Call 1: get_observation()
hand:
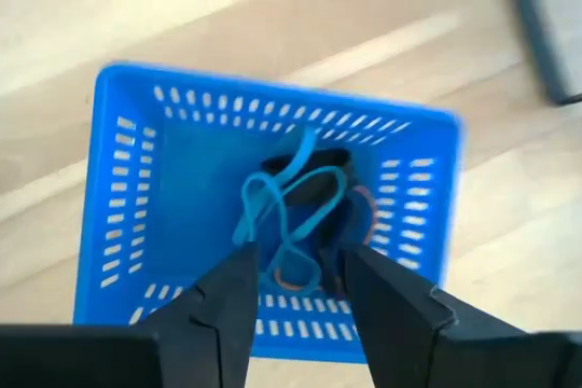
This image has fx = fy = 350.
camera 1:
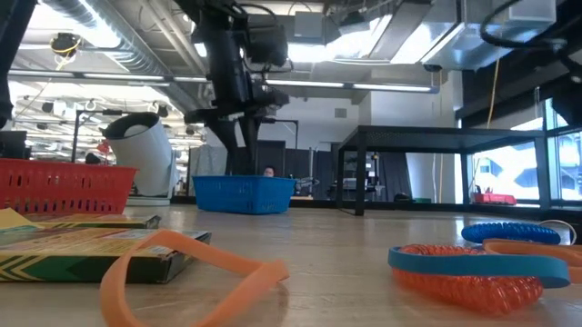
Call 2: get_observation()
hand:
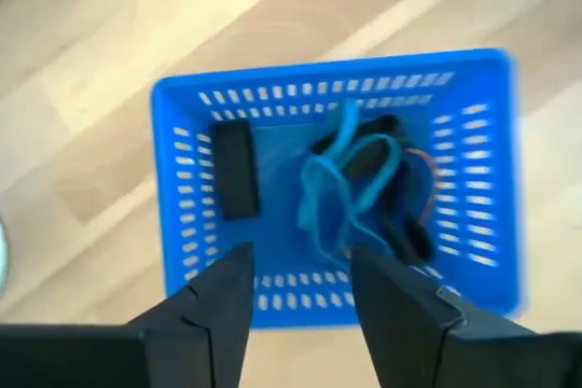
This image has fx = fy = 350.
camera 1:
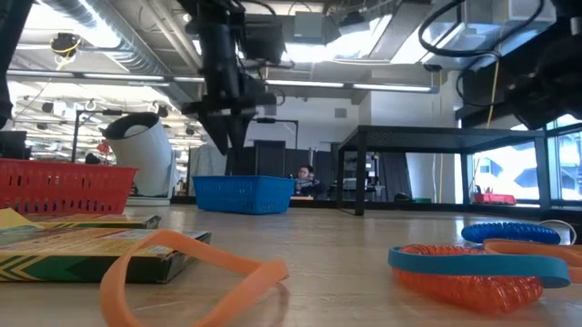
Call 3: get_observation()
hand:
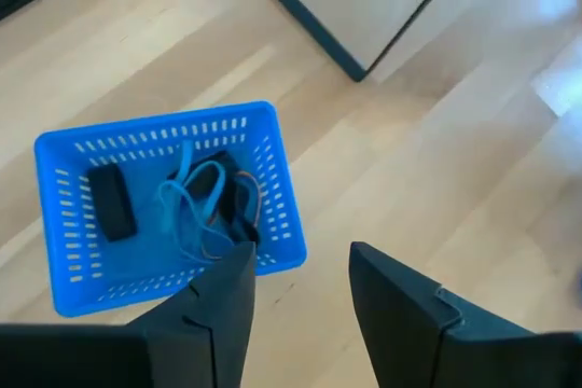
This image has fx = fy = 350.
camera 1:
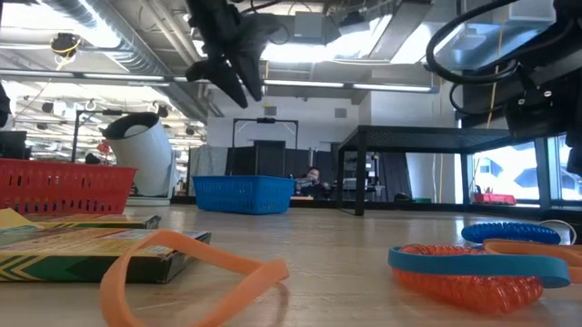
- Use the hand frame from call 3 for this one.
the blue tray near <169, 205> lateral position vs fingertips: 8.2 cm left
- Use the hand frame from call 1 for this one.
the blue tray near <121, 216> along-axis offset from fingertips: 5.0 cm
